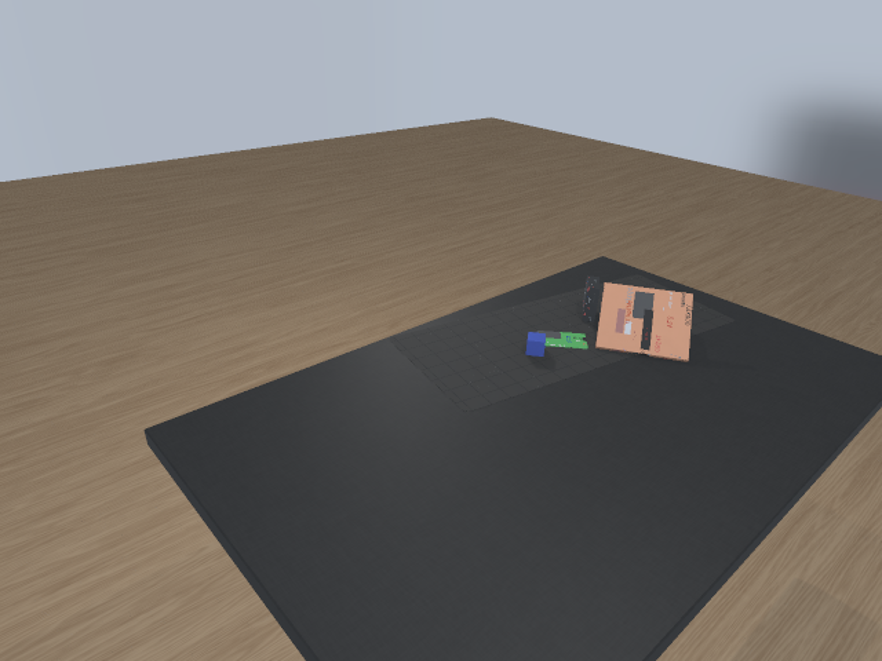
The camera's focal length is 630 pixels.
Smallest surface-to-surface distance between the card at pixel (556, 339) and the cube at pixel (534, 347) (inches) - 0.4 inches
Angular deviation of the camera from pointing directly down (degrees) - 62°
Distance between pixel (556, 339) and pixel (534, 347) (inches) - 3.1 inches
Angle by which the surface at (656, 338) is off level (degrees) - 37°
